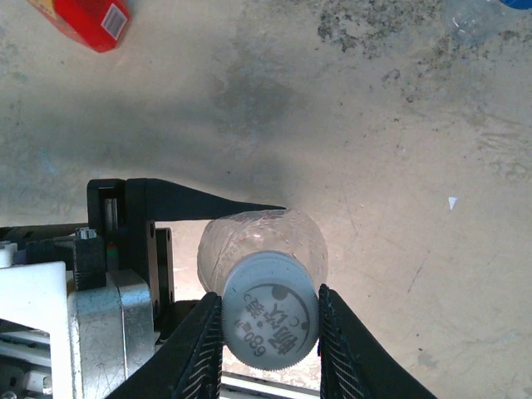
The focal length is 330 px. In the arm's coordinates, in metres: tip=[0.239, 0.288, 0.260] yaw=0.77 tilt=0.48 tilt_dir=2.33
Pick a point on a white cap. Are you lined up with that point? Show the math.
White cap: at (268, 299)
Spot straight below the gripper: (271, 308)
Offset right in the image ~ -0.001 m
Offset up in the image ~ 0.004 m
Image right, in the arm's axes = (cos(yaw), sin(yaw)) = (cos(0.77), sin(0.77)) = (0.718, 0.696)
Image up, in the arm's axes = (-sin(yaw), cos(yaw)) = (-0.696, 0.718)
Move = offset right * image right + offset up * image up = -0.001 * (0.718, 0.696) + 0.004 * (-0.696, 0.718) = (-0.004, 0.002) m
New position = tip + move = (0.239, 0.288) + (-0.004, 0.002) = (0.235, 0.290) m
Distance to move = sqrt((-0.004)**2 + 0.002**2) = 0.004 m
Lined up (within 0.02 m)? 0.004 < 0.02, so yes
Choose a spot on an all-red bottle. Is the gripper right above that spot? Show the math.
All-red bottle: at (95, 22)
Spot straight below the gripper: (271, 308)
Offset right in the image ~ -0.161 m
Offset up in the image ~ 0.196 m
Image right, in the arm's axes = (cos(yaw), sin(yaw)) = (cos(0.77), sin(0.77)) = (0.718, 0.696)
Image up, in the arm's axes = (-sin(yaw), cos(yaw)) = (-0.696, 0.718)
Move = offset right * image right + offset up * image up = -0.161 * (0.718, 0.696) + 0.196 * (-0.696, 0.718) = (-0.252, 0.029) m
New position = tip + move = (0.239, 0.288) + (-0.252, 0.029) = (-0.013, 0.317) m
Distance to move = sqrt((-0.252)**2 + 0.029**2) = 0.254 m
Lined up (within 0.02 m)? 0.254 >= 0.02, so no
